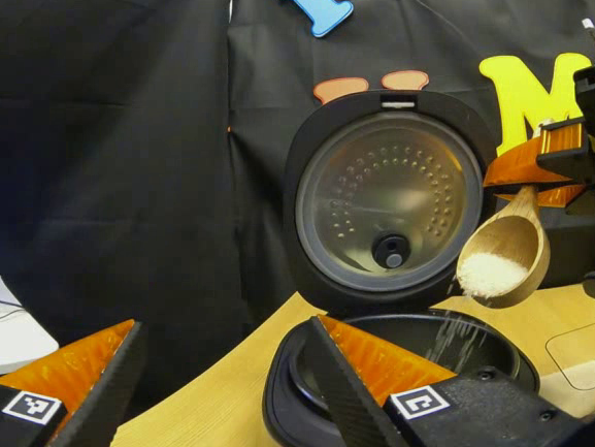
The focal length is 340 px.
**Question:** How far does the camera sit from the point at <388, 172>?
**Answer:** 30.7cm

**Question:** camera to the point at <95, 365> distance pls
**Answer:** 9.2cm

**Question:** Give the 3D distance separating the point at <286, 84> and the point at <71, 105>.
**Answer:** 62.3cm

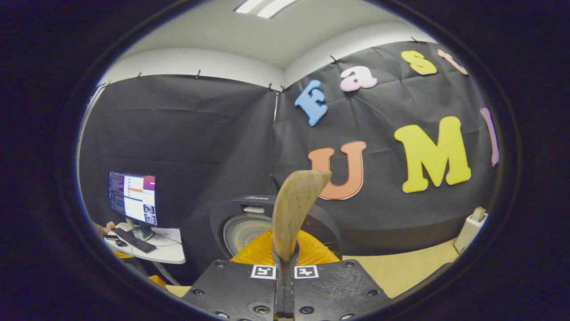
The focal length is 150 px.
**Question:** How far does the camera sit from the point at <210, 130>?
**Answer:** 83.1cm

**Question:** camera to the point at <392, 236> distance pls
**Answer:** 44.4cm

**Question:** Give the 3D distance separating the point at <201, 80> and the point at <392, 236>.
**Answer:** 158.6cm

